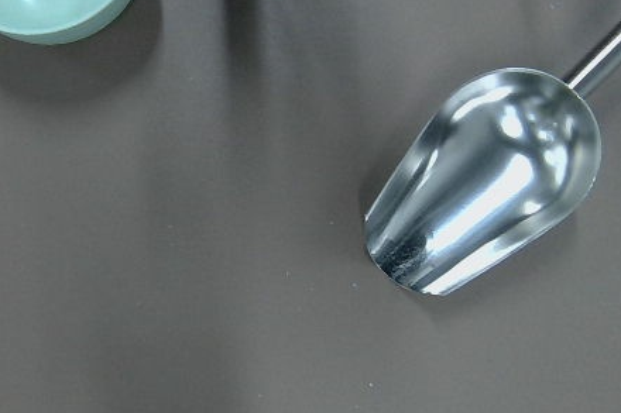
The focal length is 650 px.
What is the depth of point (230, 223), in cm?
42.6
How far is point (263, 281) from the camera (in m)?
0.421
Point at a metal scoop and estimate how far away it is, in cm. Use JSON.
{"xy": [503, 162], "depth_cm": 39.4}
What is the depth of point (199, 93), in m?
0.437
